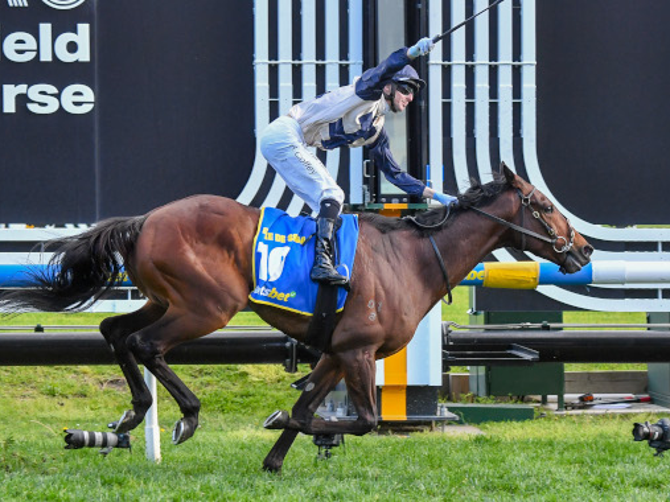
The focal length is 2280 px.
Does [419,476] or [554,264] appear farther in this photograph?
[554,264]

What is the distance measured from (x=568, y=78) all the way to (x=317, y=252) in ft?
13.9

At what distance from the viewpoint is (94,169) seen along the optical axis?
13.8 metres

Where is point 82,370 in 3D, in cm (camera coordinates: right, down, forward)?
(-216, 102, 1957)

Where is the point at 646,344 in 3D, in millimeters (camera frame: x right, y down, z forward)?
(1796, 537, 13140)

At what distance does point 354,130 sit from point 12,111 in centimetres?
313

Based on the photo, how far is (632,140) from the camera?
46.9ft

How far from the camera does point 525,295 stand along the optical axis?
47.2 ft

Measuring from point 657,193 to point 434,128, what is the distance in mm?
1507

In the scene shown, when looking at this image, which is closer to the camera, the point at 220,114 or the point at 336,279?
the point at 336,279

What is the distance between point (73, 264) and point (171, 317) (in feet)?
2.30

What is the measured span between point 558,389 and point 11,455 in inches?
321

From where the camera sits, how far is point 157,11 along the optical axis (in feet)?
45.6

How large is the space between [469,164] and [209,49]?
1.75m

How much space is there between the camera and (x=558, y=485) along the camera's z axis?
32.0 ft

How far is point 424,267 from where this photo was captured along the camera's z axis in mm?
11317

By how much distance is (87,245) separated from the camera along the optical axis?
10668mm

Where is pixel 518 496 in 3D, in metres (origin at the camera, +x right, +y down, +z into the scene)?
(0.76, 1.01, 9.41)

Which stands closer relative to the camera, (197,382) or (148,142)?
(148,142)

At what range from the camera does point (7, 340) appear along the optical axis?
40.7 ft

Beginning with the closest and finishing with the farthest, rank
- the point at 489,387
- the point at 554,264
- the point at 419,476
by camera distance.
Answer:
the point at 419,476, the point at 554,264, the point at 489,387

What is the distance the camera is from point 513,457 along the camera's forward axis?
11.2 metres

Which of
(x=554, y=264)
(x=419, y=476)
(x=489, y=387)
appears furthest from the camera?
(x=489, y=387)
